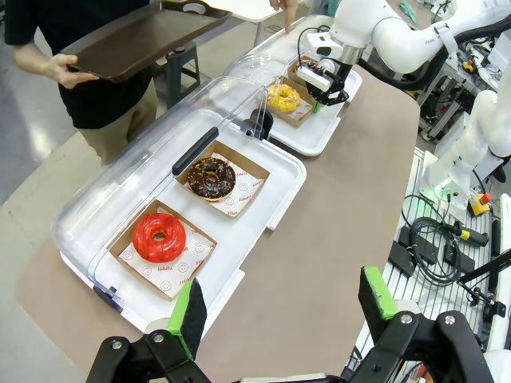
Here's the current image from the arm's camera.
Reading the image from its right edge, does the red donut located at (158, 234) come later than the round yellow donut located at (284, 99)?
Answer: yes
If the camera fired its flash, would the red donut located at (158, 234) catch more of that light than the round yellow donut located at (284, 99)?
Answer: yes
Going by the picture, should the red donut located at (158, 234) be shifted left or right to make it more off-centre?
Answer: left
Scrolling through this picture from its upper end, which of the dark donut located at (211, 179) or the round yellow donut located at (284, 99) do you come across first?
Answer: the round yellow donut
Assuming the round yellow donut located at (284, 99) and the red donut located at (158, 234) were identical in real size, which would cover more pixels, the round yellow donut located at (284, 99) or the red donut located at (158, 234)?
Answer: the red donut
